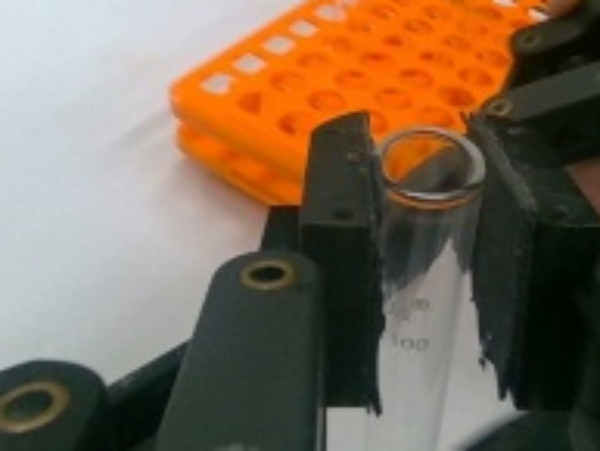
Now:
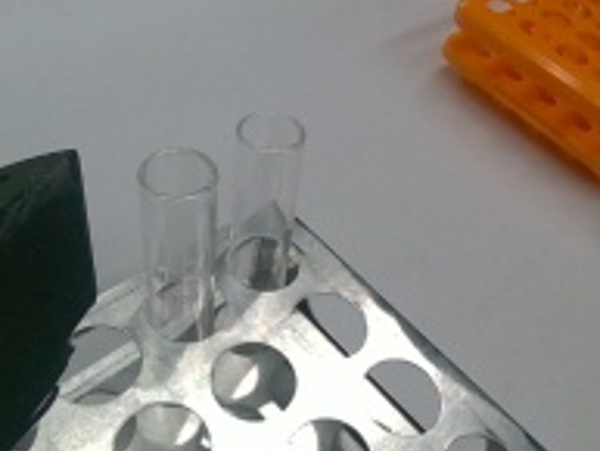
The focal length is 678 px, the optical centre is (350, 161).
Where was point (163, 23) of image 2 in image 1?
out of view
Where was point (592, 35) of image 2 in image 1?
[329, 92]
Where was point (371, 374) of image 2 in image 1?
out of view
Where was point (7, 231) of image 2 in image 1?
on the gripper
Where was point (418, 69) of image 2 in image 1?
[157, 164]
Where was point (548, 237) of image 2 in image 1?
hidden
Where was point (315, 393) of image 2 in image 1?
out of view
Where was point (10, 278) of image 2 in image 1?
on the gripper
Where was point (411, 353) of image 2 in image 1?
out of view
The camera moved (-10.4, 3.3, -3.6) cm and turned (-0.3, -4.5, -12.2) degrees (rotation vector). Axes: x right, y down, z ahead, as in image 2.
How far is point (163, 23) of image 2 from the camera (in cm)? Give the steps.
Same point in image 1: out of view, so can't triangulate
Depth ~ 35.3 cm
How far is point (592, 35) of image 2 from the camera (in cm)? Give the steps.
Same point in image 1: (329, 92)
Lens distortion: small
Corrected for the turn = (329, 92) rotated by (0.3, 4.5, 12.2) degrees = (397, 91)
Parallax in x = 397 - 592 = -195 px
Pixels from centre = 397 - 350 = 47 px
Depth = (focal length * move right - pixels from centre * move ahead) / parallax = (678 * (-10.4) - 47 * (-3.6)) / (-195) = (-7051.2 - (-169.2)) / (-195) = -6882 / (-195) = 35.3 cm
